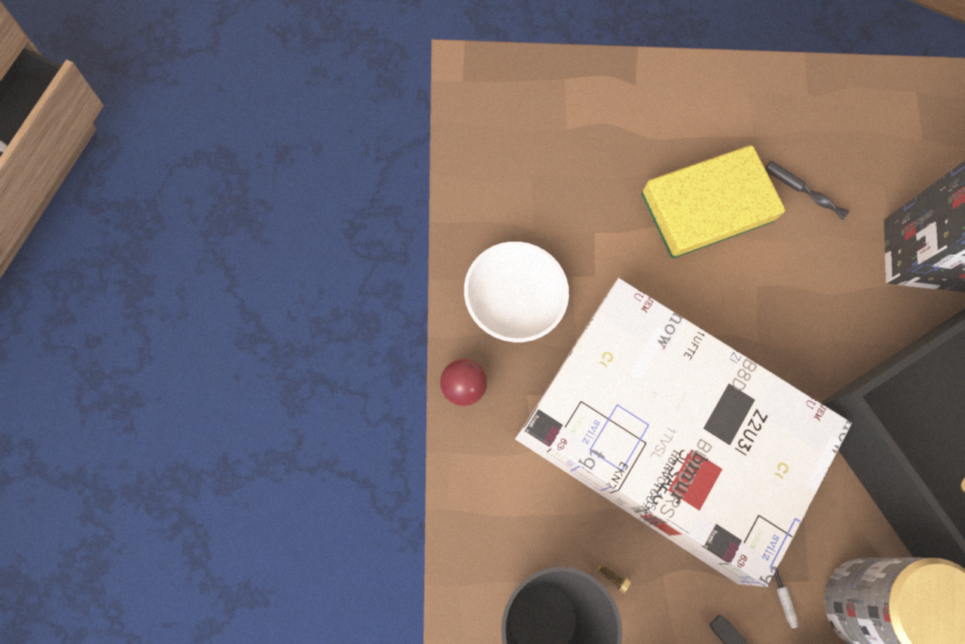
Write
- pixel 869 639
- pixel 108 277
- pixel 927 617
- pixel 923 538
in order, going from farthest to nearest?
pixel 108 277
pixel 923 538
pixel 869 639
pixel 927 617

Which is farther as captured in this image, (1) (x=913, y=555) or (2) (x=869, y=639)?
(1) (x=913, y=555)

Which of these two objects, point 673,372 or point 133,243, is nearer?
point 673,372

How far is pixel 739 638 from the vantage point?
68.1 centimetres

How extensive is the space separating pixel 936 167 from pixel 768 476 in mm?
376

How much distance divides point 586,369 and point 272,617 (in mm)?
1026

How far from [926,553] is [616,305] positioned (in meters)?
0.32

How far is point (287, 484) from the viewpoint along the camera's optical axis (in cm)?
152.8

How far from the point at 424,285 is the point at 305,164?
0.35 m

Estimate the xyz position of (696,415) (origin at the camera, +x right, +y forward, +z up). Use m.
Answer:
(0.169, 0.670, -0.073)

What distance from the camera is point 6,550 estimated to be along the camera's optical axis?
4.816 feet

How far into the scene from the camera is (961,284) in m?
0.76

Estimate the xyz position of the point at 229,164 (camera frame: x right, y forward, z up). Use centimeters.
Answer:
(-50.2, 168.5, 31.2)

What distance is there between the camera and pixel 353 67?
1.76m

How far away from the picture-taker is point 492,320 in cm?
74.0

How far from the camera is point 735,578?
2.250 ft

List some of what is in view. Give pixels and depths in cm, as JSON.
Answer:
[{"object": "plug", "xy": [786, 602], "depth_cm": 69.1}, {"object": "sponge", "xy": [712, 201], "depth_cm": 76.1}]

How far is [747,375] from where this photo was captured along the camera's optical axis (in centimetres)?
68.2
